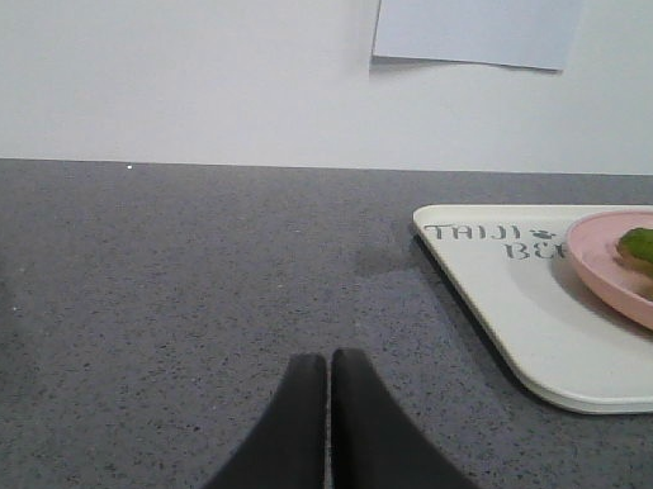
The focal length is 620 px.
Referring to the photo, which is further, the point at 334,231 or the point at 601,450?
the point at 334,231

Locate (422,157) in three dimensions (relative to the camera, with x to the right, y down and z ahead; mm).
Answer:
(106, -96, 690)

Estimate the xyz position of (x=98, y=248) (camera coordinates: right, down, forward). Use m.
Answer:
(-0.163, 0.003, 0.450)

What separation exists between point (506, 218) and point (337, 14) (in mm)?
261

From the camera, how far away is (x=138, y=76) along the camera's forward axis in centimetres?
62.5

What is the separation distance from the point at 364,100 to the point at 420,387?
15.87 inches

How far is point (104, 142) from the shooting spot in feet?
2.131

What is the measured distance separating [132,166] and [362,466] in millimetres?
604

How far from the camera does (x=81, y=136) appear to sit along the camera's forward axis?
64.4 centimetres

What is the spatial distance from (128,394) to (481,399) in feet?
0.563

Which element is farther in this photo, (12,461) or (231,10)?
(231,10)

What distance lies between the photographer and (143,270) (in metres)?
0.424

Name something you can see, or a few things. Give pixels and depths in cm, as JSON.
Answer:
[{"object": "tray", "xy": [530, 338], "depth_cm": 36.9}]

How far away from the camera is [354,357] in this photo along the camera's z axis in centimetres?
11.2

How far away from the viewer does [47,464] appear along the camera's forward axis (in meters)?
0.255

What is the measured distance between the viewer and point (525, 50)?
0.649 m

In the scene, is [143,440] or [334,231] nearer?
[143,440]

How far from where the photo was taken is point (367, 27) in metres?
0.627
